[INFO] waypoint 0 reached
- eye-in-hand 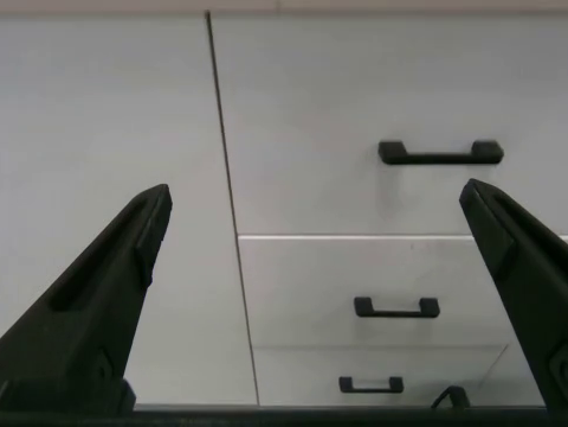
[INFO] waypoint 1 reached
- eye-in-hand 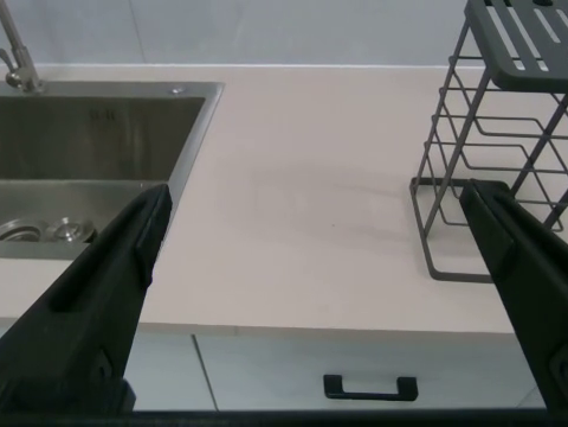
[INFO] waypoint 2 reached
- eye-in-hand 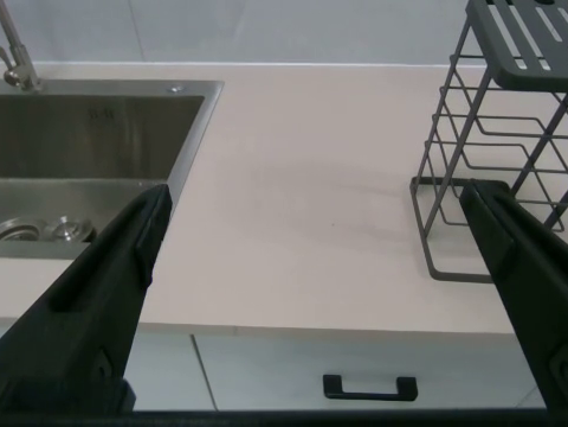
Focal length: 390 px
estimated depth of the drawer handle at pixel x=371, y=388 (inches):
15.8
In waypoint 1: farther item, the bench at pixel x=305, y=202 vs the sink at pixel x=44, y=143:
sink
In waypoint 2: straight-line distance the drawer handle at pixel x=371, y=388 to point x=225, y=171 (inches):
11.5
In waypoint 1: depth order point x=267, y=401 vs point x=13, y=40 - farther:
point x=13, y=40
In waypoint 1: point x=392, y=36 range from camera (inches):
26.6
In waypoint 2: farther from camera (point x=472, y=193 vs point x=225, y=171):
point x=225, y=171
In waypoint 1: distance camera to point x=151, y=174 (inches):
27.3
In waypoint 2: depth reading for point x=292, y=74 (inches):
26.2
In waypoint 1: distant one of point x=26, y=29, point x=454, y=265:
point x=26, y=29
